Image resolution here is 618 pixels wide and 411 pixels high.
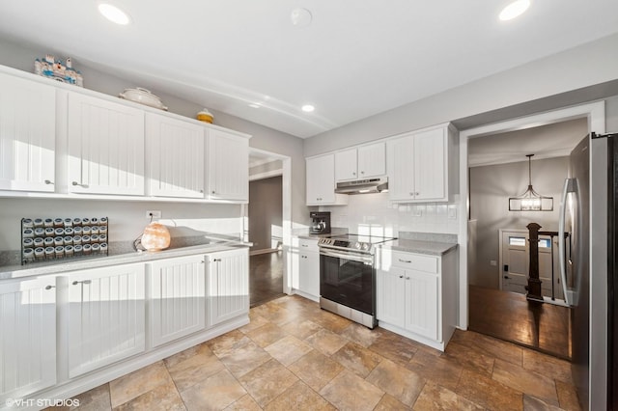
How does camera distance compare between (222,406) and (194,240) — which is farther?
(194,240)

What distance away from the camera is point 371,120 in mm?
3070

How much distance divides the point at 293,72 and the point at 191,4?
919 mm

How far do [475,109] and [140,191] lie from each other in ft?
10.7

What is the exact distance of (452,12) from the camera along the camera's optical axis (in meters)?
1.46

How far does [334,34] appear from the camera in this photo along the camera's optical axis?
5.43 ft

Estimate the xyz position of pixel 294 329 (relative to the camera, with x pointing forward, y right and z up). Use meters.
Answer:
(2.54, -0.17, -1.40)

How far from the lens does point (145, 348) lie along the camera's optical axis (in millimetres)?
1931

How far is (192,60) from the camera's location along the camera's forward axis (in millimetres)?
1947

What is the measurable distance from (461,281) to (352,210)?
5.46 feet

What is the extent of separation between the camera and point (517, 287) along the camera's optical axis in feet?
16.8

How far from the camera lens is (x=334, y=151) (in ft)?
11.5

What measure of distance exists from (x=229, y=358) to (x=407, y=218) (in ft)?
8.44

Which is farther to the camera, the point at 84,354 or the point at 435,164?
the point at 435,164

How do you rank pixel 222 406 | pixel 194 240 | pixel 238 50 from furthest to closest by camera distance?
pixel 194 240, pixel 238 50, pixel 222 406

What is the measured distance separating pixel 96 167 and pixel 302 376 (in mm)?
2390

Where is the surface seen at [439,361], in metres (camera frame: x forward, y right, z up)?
(2.02, 1.18, -1.40)

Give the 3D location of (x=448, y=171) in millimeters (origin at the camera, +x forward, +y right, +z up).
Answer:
(2412, 1500, 368)

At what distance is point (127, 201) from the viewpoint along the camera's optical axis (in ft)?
7.17

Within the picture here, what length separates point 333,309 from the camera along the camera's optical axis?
2916mm

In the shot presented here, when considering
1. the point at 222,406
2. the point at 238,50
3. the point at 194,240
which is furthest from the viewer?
the point at 194,240

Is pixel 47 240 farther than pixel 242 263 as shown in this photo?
No

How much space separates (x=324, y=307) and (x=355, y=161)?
206 centimetres
